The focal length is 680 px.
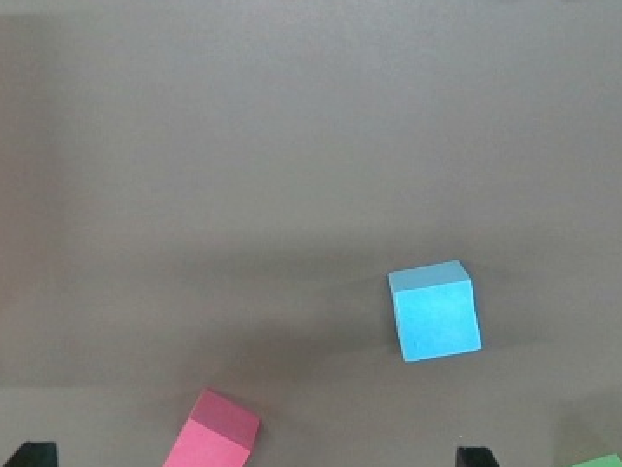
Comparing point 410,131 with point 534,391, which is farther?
point 534,391

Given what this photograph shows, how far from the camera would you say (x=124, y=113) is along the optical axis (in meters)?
0.570

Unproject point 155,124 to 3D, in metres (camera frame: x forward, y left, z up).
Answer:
(0.571, 0.133, 0.094)

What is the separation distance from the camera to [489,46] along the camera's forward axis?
1.789 ft

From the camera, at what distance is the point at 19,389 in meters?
0.628

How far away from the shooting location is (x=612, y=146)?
55.7 cm

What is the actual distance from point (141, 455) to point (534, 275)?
39.5 centimetres

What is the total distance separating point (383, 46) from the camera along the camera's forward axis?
549mm

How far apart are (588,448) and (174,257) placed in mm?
409

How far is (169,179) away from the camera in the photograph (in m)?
0.580

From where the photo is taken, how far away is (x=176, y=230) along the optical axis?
0.590m

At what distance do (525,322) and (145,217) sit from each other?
13.57 inches

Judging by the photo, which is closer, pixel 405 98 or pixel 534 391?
pixel 405 98

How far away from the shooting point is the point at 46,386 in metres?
0.626

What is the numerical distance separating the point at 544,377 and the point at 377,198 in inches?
8.61

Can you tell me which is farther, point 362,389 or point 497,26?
point 362,389

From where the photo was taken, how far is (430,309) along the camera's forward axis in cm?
53.2

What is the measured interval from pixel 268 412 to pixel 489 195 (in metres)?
0.277

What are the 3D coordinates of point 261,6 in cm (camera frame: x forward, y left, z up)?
(54.7, 4.1, 18.8)

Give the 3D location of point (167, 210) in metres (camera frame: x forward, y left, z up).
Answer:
(0.586, 0.125, 0.020)

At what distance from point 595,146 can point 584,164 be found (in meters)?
0.016
